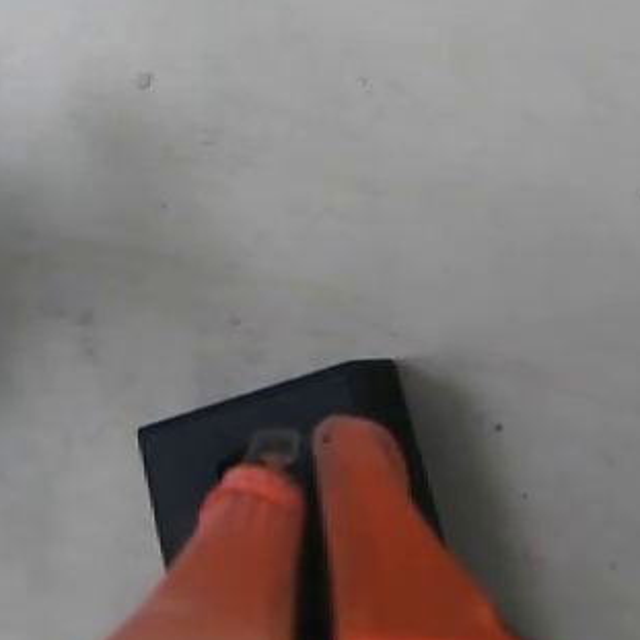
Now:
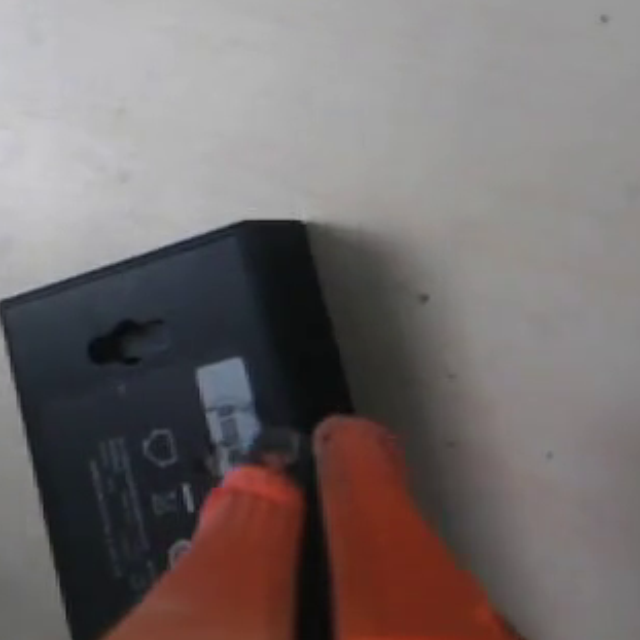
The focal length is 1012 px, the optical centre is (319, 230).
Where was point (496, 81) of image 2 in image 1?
[556, 247]
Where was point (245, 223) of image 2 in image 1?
[349, 363]
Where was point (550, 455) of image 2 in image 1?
[612, 566]
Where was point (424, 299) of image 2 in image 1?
[499, 428]
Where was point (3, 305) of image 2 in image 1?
[141, 432]
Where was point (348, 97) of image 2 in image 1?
[431, 258]
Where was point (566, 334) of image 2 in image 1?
[622, 460]
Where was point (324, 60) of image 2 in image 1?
[409, 227]
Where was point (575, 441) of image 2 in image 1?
[633, 553]
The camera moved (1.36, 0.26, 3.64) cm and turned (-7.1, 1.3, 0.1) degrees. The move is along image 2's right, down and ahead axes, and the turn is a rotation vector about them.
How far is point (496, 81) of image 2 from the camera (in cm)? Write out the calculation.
Match in image 1: (556, 247)
Lens distortion: small
Corrected for the turn = (556, 247) rotated by (7.1, -1.3, -0.1) degrees = (533, 121)
Parallax in y = 121 − 81 = 40 px
Pixels from centre = 121 − 230 = -109 px
Depth = (focal length × move down − pixels from centre × move ahead) / parallax = (1012 × 0.26 − (-109) × 3.64) / 40 = (263.12 − (-396.76)) / 40 = 659.88 / 40 = 16.5 cm
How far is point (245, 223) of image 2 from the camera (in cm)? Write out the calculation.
Match in image 1: (349, 363)
Lens distortion: small
Corrected for the turn = (349, 363) rotated by (7.1, -1.3, -0.1) degrees = (326, 237)
Parallax in x = 326 − 245 = 81 px
Pixels from centre = 326 − 319 = 7 px
Depth = (focal length × move right − pixels from centre × move ahead) / parallax = (1012 × 1.36 − 7 × 3.64) / 81 = (1376.32 − 25.48) / 81 = 1350.84 / 81 = 16.7 cm
